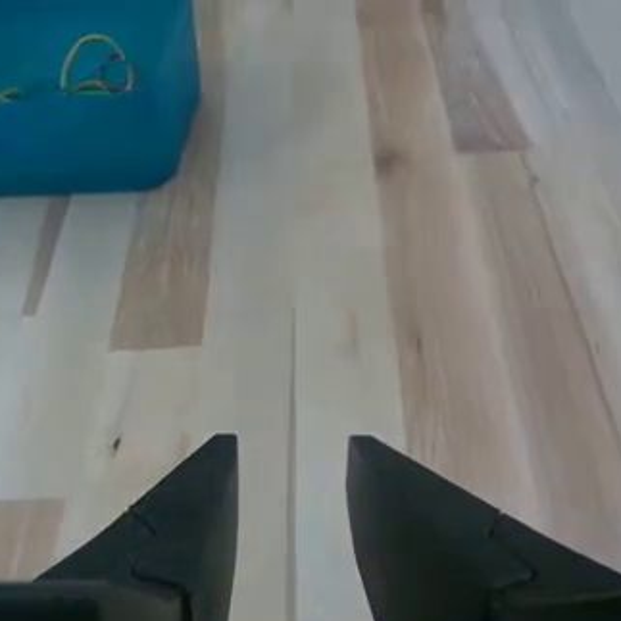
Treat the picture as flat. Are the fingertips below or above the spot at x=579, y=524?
above
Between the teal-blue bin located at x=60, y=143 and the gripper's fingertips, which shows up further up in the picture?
the teal-blue bin located at x=60, y=143
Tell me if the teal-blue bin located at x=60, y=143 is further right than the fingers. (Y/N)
N
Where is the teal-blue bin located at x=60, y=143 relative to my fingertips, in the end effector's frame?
left by 11.1 cm, up by 4.1 cm and forward by 27.5 cm
